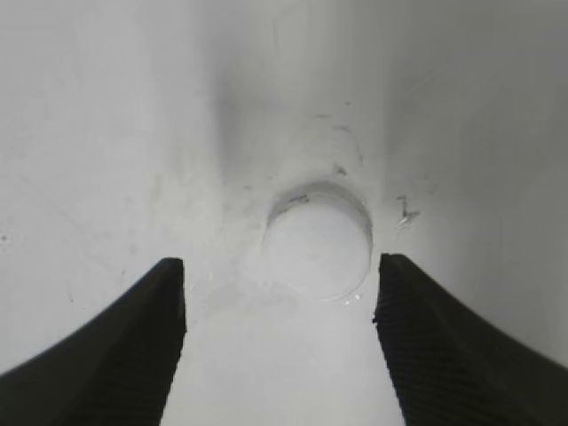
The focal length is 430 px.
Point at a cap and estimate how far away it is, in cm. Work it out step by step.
Position in the image: (318, 241)
Edges: (312, 297), (322, 182)
Apparent size = √((322 - 312)² + (297 - 182)²) = 115 px
Real size ≈ 4.3 cm
Depth = focal length × real size / apparent size = 430 × 4.3 / 115 = 16.1 cm
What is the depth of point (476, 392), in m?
0.065
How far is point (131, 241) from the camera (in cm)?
17.0
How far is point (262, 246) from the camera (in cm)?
15.8
